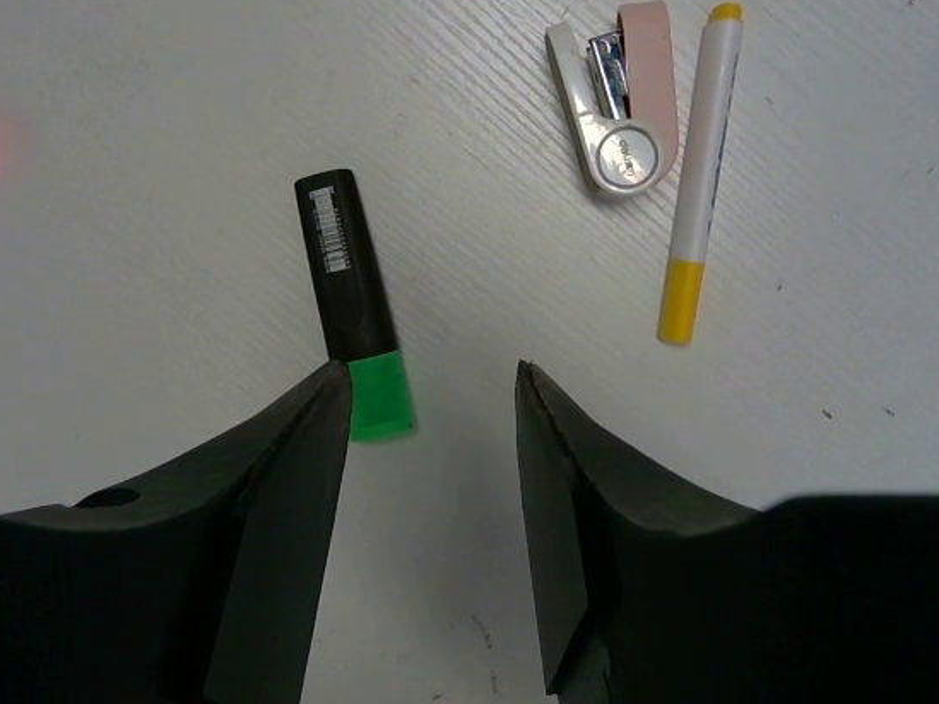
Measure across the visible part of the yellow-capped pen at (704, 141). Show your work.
True span ≈ 12.3 cm
Opposite edges: (673, 342), (726, 4)
Span in the image = sqrt((726 - 673)^2 + (342 - 4)^2) = 342 px
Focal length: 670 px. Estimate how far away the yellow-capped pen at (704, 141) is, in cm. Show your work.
Depth = focal length * true span / span in the image = 670 * 12.3 / 342 = 24.1 cm
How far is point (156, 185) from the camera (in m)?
0.276
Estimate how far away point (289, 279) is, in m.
0.272
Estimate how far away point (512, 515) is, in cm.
27.0
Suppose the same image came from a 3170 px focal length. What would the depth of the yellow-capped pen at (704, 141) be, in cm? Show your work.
Depth = focal length * true span / span in the image = 3170 * 12.3 / 342 = 114.0 cm
